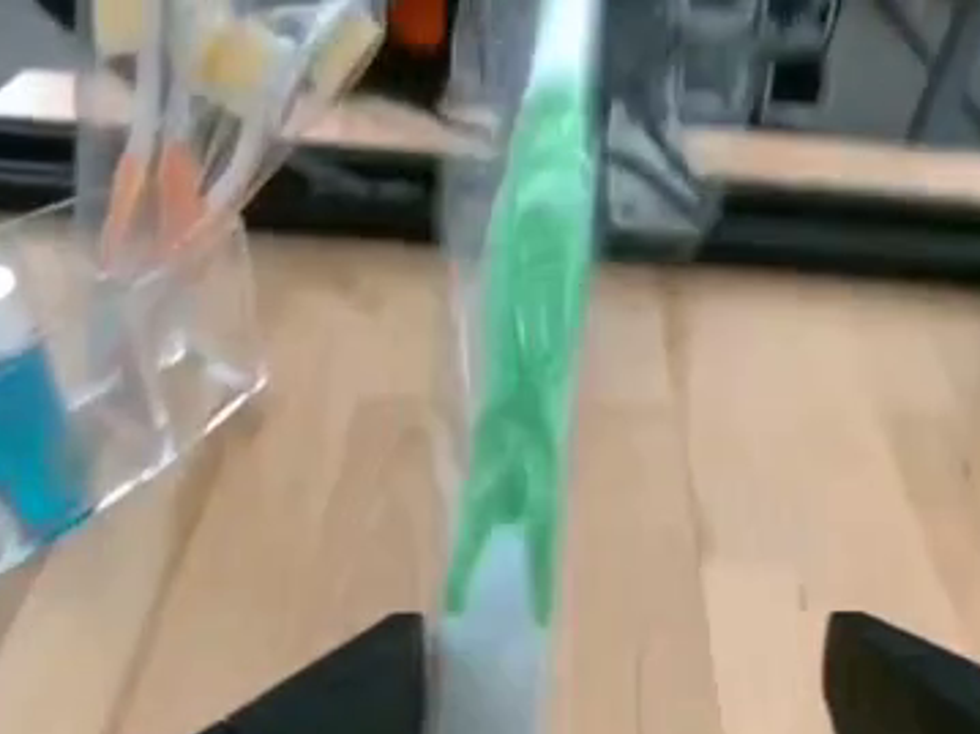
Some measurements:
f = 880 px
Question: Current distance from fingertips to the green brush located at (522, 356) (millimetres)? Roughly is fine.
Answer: 39 millimeters.

